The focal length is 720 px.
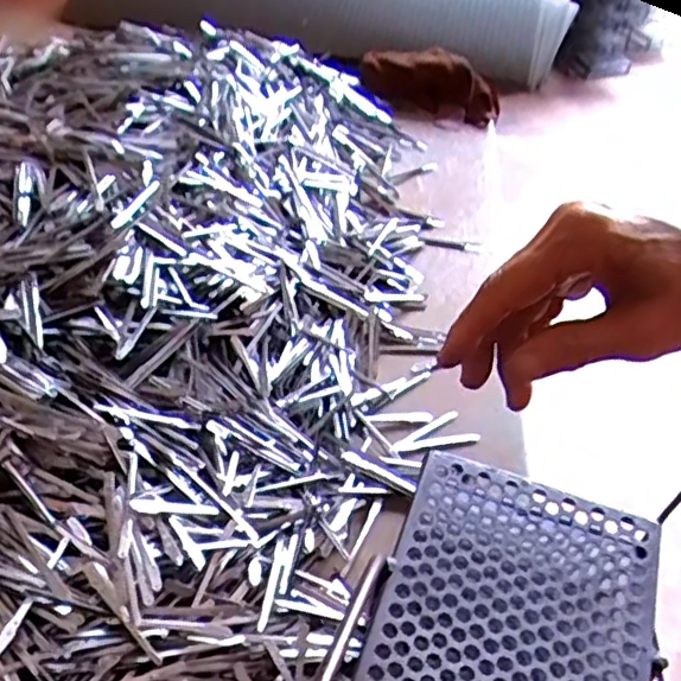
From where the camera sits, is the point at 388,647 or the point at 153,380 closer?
the point at 388,647

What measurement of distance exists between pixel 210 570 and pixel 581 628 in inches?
8.24

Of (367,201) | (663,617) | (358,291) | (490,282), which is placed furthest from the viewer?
(663,617)

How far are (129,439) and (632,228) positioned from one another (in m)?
0.314

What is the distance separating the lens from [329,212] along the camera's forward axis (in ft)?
2.202

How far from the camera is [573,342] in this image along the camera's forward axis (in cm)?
28.3

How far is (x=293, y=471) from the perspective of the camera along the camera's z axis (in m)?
0.489

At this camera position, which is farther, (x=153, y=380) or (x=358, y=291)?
(x=358, y=291)

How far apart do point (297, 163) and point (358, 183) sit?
0.066 meters

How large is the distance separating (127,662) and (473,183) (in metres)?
0.547

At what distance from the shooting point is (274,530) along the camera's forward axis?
0.459 meters

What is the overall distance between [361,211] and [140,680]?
1.490 feet

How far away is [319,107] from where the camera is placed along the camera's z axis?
0.777m

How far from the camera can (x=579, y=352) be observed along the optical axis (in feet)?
0.930

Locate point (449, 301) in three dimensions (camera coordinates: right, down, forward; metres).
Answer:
(0.096, -0.034, 0.638)

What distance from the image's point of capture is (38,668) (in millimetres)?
366

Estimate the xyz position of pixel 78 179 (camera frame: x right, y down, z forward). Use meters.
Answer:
(-0.195, -0.120, 0.537)

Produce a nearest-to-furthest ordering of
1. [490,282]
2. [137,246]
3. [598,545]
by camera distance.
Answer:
[490,282] → [598,545] → [137,246]

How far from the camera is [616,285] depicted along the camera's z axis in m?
0.276

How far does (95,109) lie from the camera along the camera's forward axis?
652 millimetres

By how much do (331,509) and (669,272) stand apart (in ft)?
0.956

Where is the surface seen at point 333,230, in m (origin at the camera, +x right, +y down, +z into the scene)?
(-0.006, -0.099, 0.651)

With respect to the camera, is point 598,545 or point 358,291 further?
point 358,291
